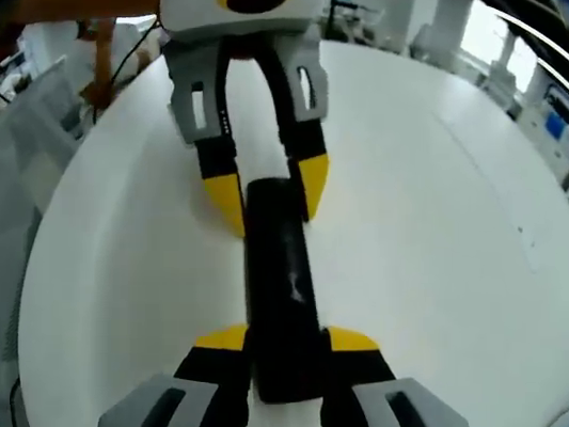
farthest of pixel 407,323 and pixel 180,241 ... Pixel 180,241.
farthest of pixel 295,97 and pixel 436,249 ... Pixel 436,249.
camera depth of pixel 448,354 ... 11 centimeters.
distance from camera to pixel 157,319 ... 12 centimeters.
estimated depth of pixel 231,304 ... 13 centimeters.
